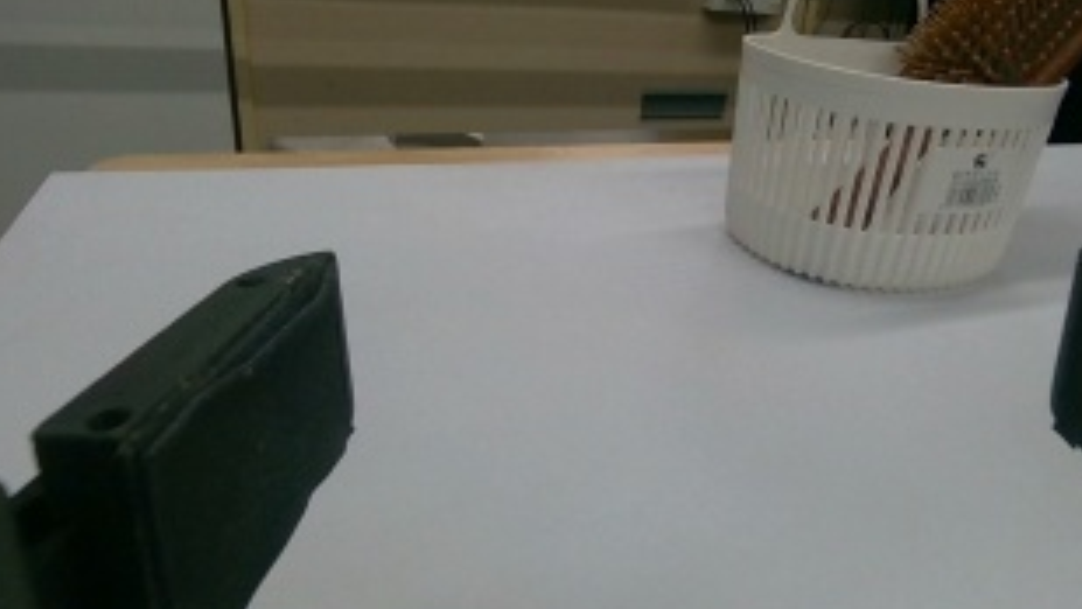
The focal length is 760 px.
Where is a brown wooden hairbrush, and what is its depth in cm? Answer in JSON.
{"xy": [1027, 12], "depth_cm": 38.0}
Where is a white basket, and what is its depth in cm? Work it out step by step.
Pixel: (880, 159)
Endpoints: (742, 67), (1030, 176)
Span in the image = √((1030 - 742)² + (176 - 67)²) = 308 px
Actual span ≈ 14.3 cm
Depth = focal length · actual span / span in the image = 760 · 14.3 / 308 = 35.3 cm
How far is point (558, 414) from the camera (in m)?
0.250
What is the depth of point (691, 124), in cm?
173.1
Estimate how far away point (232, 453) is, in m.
0.067
